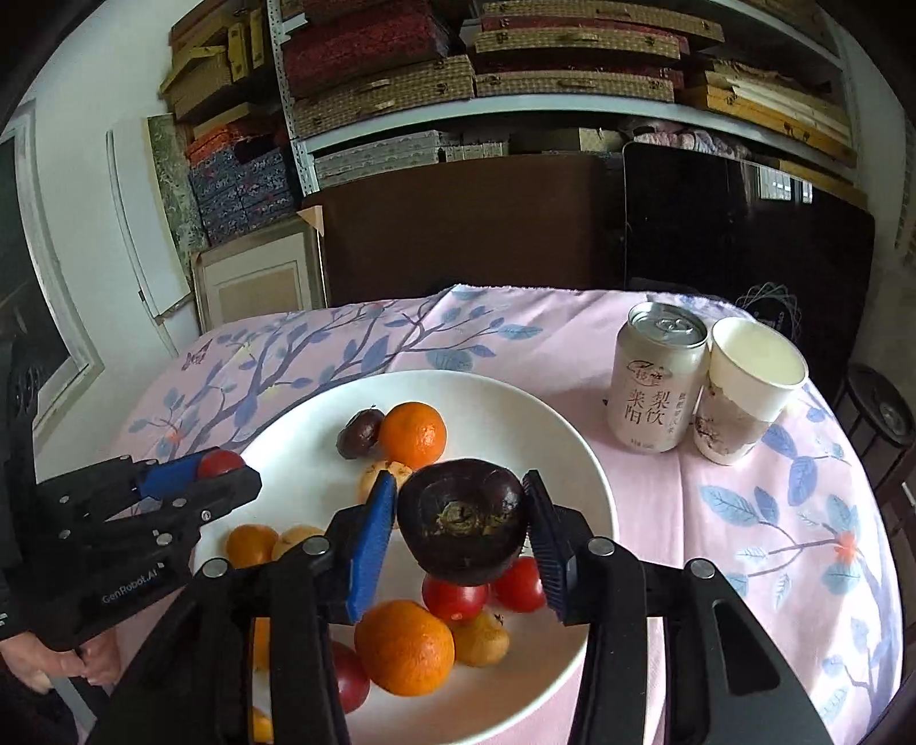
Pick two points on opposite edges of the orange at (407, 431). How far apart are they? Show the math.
Physical size ≈ 4.3 cm
Edge pixels: (382, 422), (444, 446)
Apparent size = sqrt((444 - 382)^2 + (446 - 422)^2) = 66 px
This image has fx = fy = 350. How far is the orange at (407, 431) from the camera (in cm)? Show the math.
Distance from the camera = focal length * physical size / apparent size = 350 * 4.3 / 66 = 22.8 cm
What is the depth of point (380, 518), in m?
0.095
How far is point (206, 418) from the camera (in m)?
0.322
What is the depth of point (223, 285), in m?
1.055
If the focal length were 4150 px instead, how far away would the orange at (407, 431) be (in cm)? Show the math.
Distance from the camera = focal length * physical size / apparent size = 4150 * 4.3 / 66 = 270.4 cm
